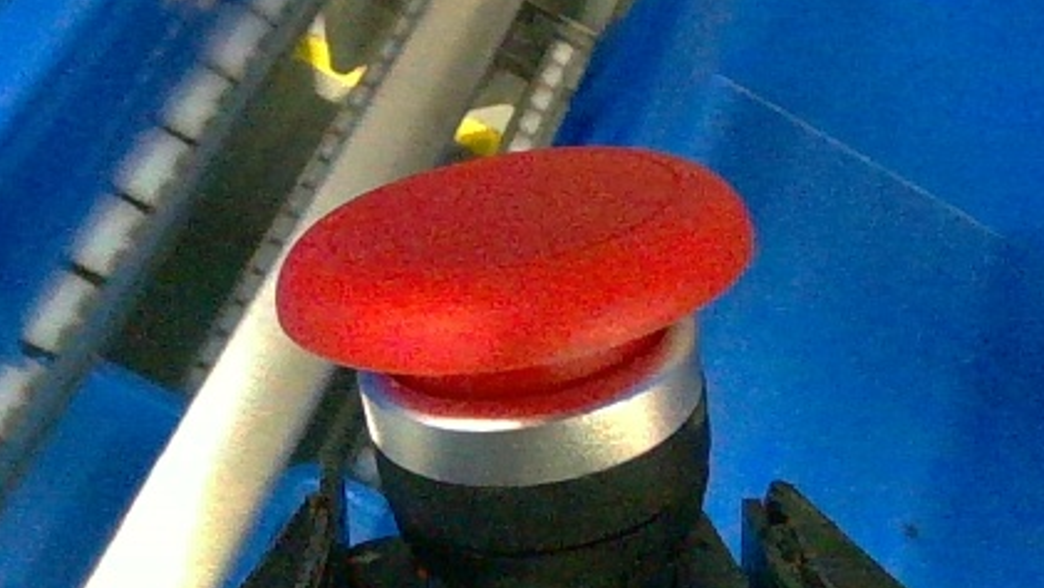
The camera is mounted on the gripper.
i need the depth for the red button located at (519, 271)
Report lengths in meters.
0.070 meters
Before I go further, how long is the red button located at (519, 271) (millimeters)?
38 millimeters
